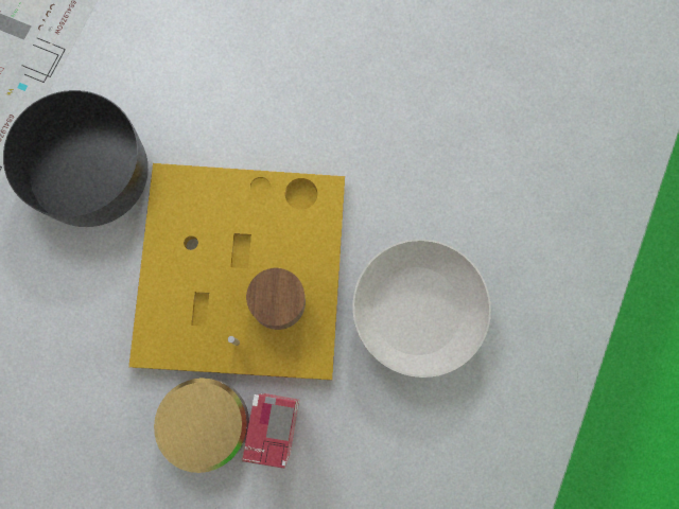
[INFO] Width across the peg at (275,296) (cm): 5.4
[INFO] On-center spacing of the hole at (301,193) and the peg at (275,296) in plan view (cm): 11.3
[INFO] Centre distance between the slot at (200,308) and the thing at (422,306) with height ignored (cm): 21.3
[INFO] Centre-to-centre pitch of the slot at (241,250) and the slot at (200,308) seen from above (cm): 6.9
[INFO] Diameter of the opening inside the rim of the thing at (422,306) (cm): 12.8
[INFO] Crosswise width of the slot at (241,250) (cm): 1.7
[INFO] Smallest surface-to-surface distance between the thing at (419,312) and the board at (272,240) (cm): 2.1
